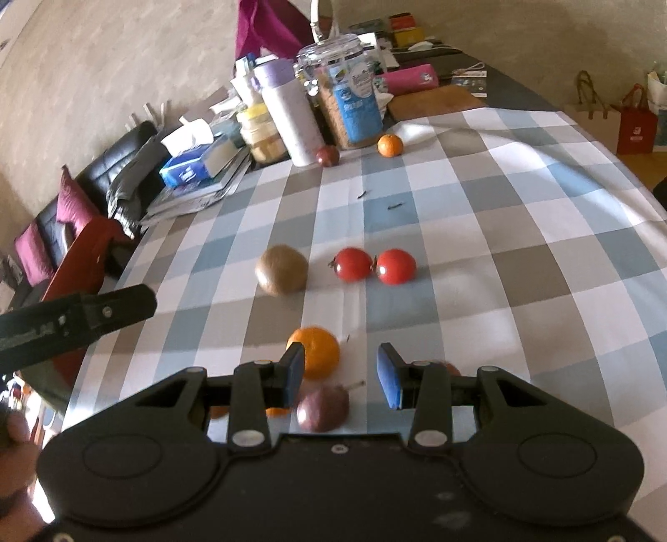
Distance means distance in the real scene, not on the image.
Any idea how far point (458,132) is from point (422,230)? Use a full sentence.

A string stretched from point (458,132) to point (422,230) would measure 22.0 cm.

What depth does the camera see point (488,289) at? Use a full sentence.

From where the picture was taken, point (488,289) is about 25.7 cm away.

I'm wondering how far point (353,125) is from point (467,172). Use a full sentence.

The real-world distance between point (467,172) and point (353,125) is approximately 20.1 cm.

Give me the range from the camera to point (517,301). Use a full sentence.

The estimated depth of point (517,301) from the camera is 23.9 cm.

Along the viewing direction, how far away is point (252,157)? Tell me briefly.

The depth of point (252,157) is 62.0 cm.

